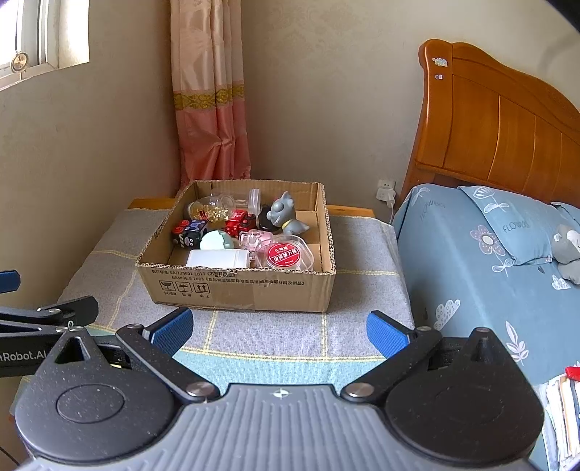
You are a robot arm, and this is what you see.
| the red-lidded round tub at (286, 255) depth value | 36.5 cm |
| depth to the cardboard box at (239, 286) | 32.5 cm |
| depth reading for the white block at (218, 259) | 35.6 cm |
